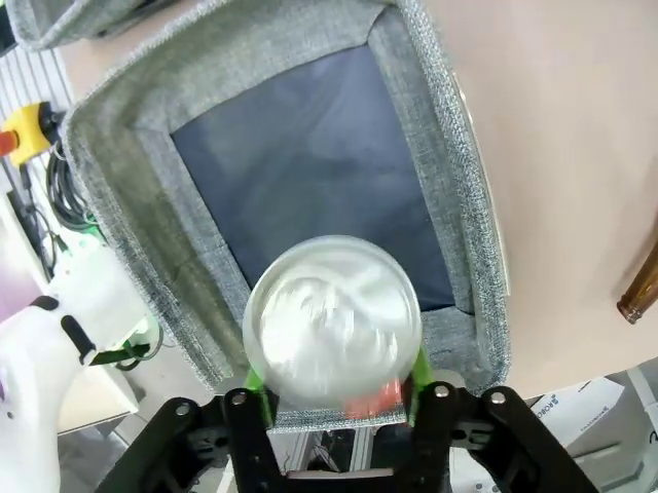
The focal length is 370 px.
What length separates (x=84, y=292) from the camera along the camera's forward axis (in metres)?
0.42

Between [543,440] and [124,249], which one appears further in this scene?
[124,249]

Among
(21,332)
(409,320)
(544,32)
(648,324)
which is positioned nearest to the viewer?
(409,320)

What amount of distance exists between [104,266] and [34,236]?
0.21 metres

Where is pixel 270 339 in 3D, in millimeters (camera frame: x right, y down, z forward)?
(-18, 27, 112)

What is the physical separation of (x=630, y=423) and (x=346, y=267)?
179.8 centimetres

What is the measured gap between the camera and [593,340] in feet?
0.93

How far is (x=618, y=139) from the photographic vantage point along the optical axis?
0.21m

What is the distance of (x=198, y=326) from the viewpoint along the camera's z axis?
0.905 ft

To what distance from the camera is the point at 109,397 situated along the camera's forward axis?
0.61 m

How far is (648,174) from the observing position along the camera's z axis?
0.691 ft

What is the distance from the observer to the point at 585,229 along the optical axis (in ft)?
0.80

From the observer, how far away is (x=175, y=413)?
9.4 centimetres

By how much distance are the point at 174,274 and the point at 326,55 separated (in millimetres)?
189

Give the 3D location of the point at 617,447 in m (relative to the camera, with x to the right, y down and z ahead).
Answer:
(1.340, 0.905, 1.200)

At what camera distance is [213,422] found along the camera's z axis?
97 millimetres

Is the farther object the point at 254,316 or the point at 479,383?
the point at 479,383

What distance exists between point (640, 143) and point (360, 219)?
227mm

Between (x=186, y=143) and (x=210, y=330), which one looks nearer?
(x=186, y=143)

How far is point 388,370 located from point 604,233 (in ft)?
0.80

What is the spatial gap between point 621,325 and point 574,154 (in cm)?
17.8

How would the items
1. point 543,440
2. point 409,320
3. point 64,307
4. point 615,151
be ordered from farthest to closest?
1. point 64,307
2. point 615,151
3. point 409,320
4. point 543,440

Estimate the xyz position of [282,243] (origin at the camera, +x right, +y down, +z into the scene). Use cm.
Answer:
(-3.6, -0.7, 28.4)
